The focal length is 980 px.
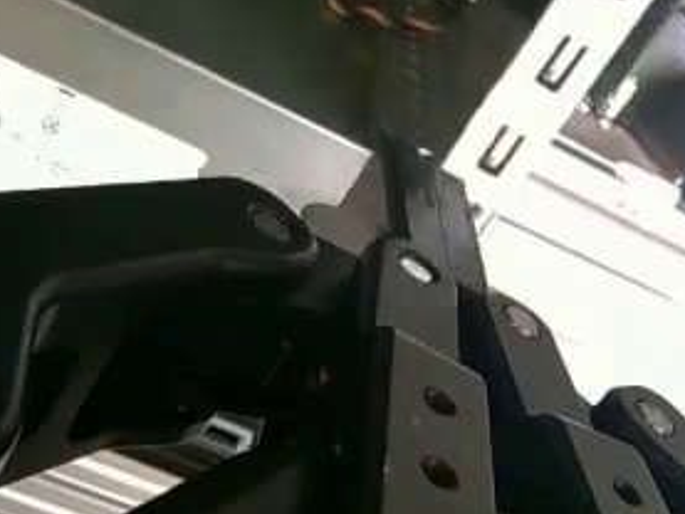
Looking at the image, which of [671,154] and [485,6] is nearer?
[485,6]

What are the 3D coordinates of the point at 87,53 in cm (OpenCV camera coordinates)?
(-5.4, -4.4, 20.9)

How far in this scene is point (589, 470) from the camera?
9.2cm

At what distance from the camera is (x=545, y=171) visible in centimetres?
39.5

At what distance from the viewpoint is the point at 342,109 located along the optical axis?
0.228 m

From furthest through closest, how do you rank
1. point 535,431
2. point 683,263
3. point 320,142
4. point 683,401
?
1. point 683,401
2. point 683,263
3. point 320,142
4. point 535,431

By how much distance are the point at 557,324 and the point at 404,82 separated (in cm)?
21.0

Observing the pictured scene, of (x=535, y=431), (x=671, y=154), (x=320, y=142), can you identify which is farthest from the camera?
(x=671, y=154)

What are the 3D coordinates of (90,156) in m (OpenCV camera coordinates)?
(-0.057, -0.023, 0.223)

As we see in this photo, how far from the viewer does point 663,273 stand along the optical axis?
1.379 ft

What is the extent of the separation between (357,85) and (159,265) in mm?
154

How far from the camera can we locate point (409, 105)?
249mm

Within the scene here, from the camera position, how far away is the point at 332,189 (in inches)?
8.83

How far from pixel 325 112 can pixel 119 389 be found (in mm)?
129

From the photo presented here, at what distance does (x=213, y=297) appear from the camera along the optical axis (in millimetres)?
104

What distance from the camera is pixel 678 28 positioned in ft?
1.159

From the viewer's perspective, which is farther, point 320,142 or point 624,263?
point 624,263

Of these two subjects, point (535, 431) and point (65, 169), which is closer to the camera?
point (535, 431)

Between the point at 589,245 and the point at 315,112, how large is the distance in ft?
0.742

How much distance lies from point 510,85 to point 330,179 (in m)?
0.050

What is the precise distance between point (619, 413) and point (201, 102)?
0.131 meters

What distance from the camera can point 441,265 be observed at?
0.122 m

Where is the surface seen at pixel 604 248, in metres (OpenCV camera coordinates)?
(0.112, -0.004, 0.415)
